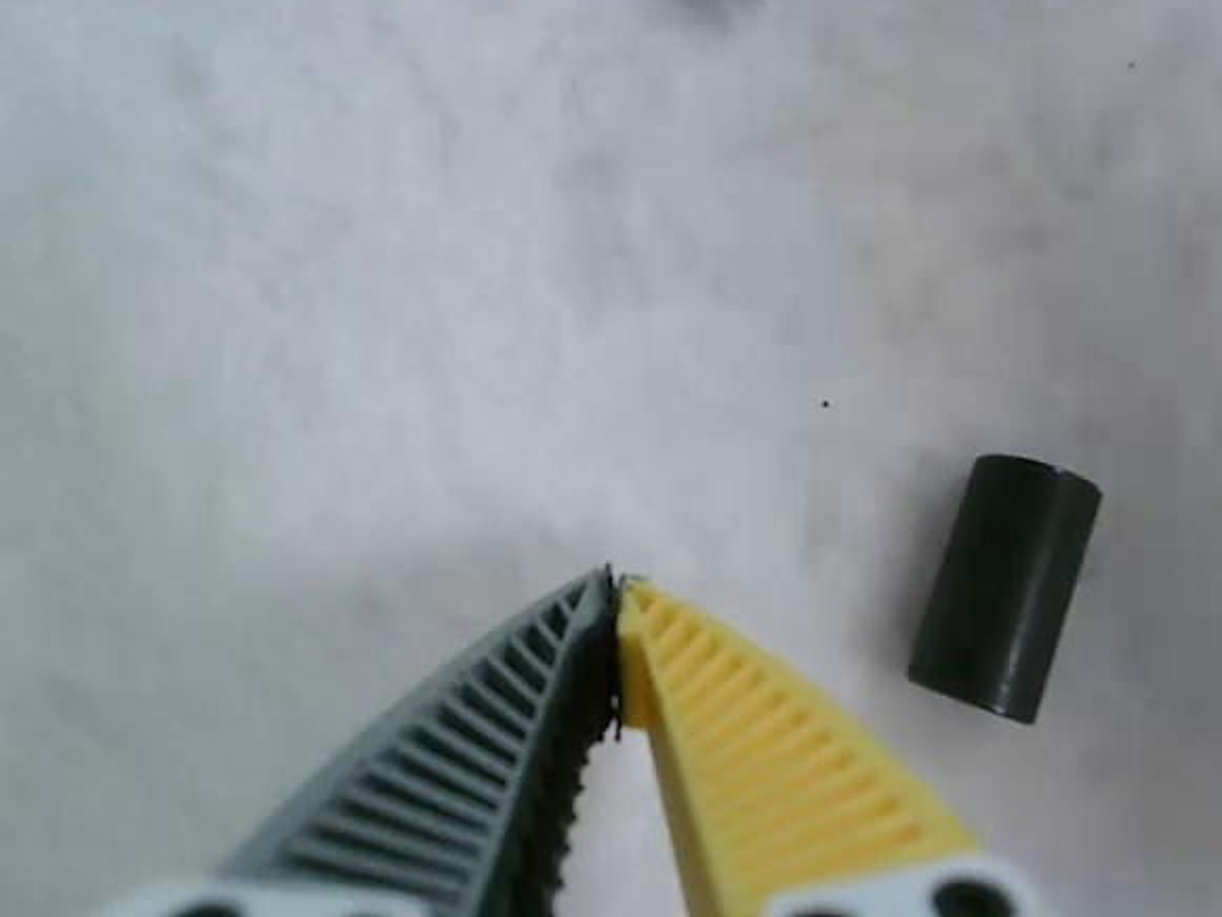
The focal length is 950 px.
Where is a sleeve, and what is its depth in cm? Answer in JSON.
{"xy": [1006, 587], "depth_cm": 12.8}
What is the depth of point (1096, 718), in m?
0.14
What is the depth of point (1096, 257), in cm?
15.0
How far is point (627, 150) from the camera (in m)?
0.15
